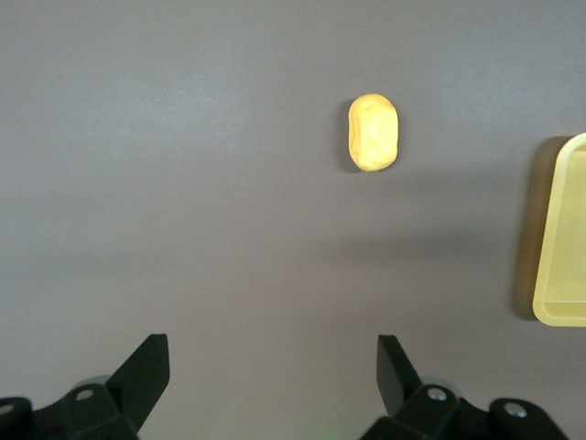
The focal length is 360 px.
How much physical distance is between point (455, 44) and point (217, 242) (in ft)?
1.32

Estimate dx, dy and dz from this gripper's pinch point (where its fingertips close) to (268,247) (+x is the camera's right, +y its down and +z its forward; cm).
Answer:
(-2.8, -2.8, 34.0)

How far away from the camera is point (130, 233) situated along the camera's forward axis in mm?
510

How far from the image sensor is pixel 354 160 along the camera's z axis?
1.458ft

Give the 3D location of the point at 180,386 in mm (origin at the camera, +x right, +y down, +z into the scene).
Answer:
(-183, 259, 562)

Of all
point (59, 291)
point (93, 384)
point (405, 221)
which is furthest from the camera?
point (59, 291)

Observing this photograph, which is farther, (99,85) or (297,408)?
(297,408)

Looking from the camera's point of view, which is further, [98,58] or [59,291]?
[59,291]

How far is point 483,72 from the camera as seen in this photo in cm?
44.0

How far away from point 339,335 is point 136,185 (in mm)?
362

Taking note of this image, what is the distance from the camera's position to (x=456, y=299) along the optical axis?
1.661ft

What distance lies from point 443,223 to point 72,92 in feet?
1.74

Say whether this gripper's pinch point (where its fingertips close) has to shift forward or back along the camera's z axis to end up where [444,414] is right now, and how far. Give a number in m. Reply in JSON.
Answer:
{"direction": "back", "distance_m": 0.069}

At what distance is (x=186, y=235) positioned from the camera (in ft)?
1.66

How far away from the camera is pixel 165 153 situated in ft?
1.58

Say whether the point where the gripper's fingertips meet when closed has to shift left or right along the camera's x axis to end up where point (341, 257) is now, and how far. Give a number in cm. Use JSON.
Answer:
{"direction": "right", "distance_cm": 7.6}

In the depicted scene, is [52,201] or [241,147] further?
[52,201]

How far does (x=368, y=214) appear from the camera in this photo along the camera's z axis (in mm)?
487

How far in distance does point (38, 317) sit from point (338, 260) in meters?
0.47

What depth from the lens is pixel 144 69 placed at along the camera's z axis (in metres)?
0.46

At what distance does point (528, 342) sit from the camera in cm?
51.4

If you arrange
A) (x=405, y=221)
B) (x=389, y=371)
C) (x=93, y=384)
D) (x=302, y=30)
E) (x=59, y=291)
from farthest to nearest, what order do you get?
(x=59, y=291) → (x=405, y=221) → (x=302, y=30) → (x=389, y=371) → (x=93, y=384)

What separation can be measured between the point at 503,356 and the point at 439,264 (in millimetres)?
176

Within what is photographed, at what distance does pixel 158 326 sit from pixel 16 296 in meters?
0.23

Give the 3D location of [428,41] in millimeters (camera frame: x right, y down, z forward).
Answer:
(164, -225, 436)

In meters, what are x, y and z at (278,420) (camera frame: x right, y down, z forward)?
(-0.027, 0.315, 0.566)

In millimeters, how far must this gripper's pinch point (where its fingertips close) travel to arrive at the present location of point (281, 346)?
393
